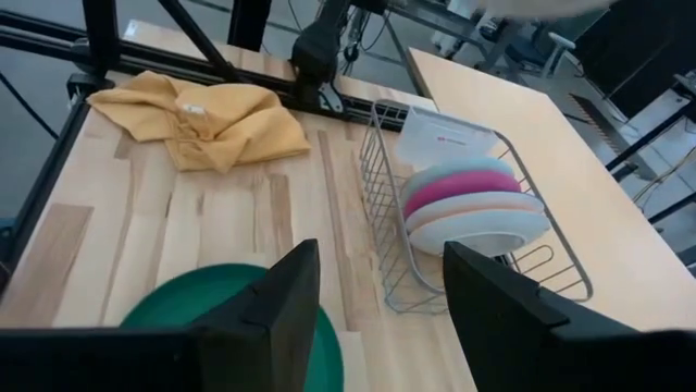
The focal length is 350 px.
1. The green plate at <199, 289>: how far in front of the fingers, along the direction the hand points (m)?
roughly 0.267 metres
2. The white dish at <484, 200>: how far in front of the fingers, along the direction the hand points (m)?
roughly 0.356 metres
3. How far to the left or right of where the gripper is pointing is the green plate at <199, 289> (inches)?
8.0 inches to the left
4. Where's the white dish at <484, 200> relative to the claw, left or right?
right
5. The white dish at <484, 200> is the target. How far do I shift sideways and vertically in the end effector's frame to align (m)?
0.166 metres to the right, 0.119 metres down
